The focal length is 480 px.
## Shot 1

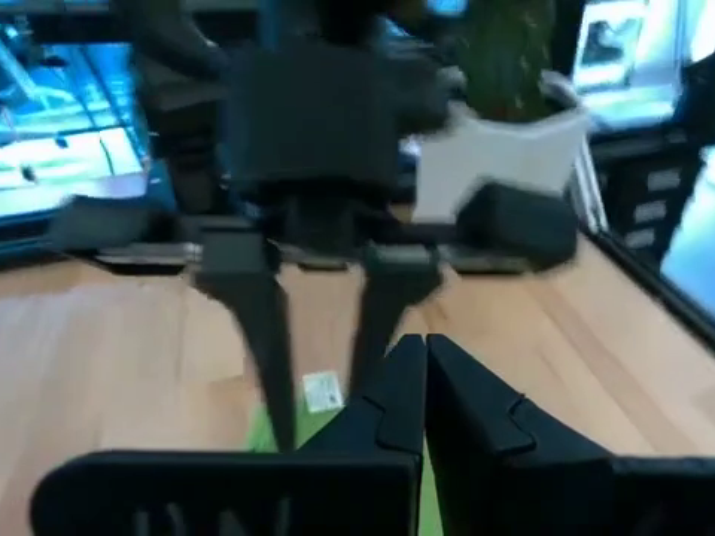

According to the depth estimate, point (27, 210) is 0.524 m from the camera.
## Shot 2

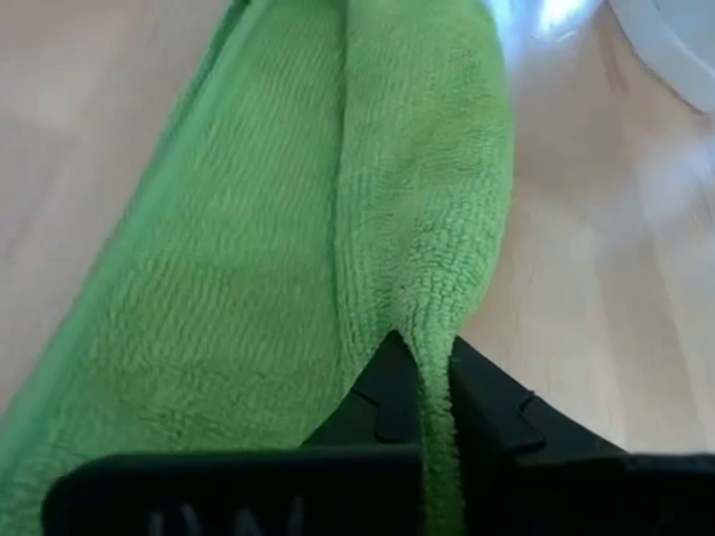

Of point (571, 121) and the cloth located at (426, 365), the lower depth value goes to the cloth located at (426, 365).
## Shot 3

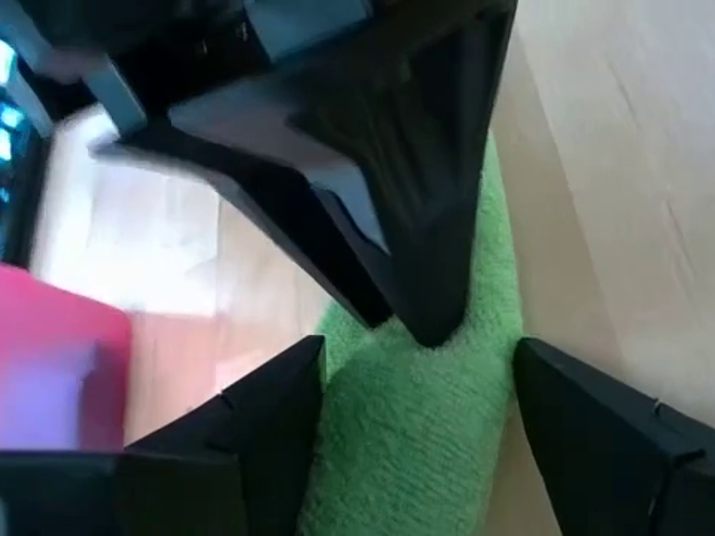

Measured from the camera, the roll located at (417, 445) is 0.092 m away.
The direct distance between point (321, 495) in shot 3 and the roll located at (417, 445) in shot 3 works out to 0.021 m.
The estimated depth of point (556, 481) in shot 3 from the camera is 0.083 m.
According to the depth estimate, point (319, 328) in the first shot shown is 0.377 m from the camera.
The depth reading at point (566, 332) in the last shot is 0.093 m.
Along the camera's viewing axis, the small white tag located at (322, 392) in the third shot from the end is 0.327 m out.
